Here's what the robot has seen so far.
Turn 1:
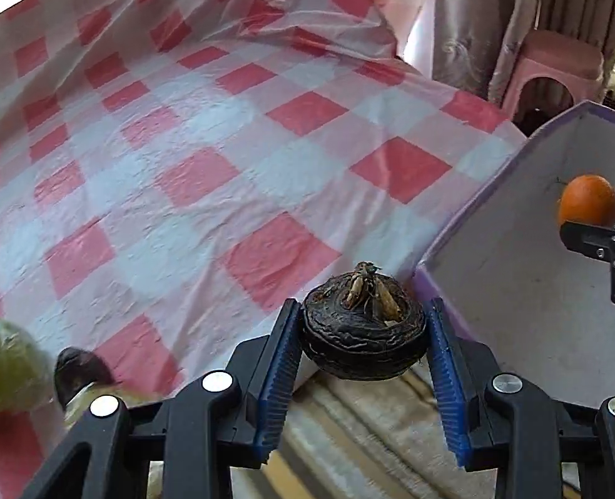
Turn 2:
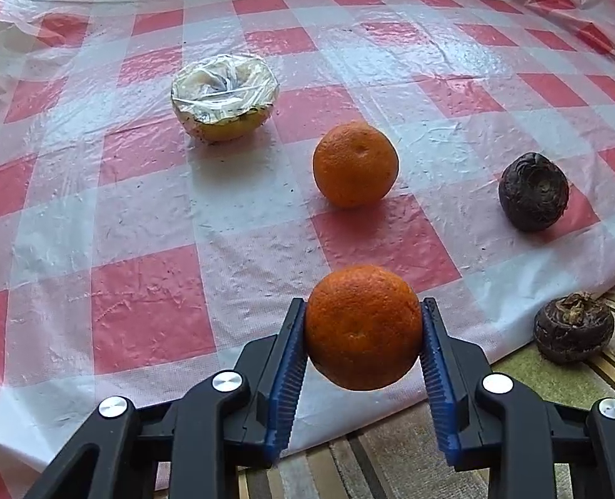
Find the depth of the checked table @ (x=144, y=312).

Approx. 16.0 cm

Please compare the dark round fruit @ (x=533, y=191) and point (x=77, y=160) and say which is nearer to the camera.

The dark round fruit @ (x=533, y=191)

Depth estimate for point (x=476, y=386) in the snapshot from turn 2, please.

Approx. 7.3 cm

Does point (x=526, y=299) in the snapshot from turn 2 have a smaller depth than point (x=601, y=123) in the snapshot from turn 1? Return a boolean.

True

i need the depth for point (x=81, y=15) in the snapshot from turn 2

Approx. 31.9 cm

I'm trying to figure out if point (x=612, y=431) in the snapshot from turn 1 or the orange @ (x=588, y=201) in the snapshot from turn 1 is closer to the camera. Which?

Point (x=612, y=431) in the snapshot from turn 1

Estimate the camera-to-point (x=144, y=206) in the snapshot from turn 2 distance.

Approx. 19.4 cm

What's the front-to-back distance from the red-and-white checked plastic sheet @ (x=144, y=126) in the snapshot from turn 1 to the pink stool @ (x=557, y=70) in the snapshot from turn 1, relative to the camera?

Approx. 50.9 cm

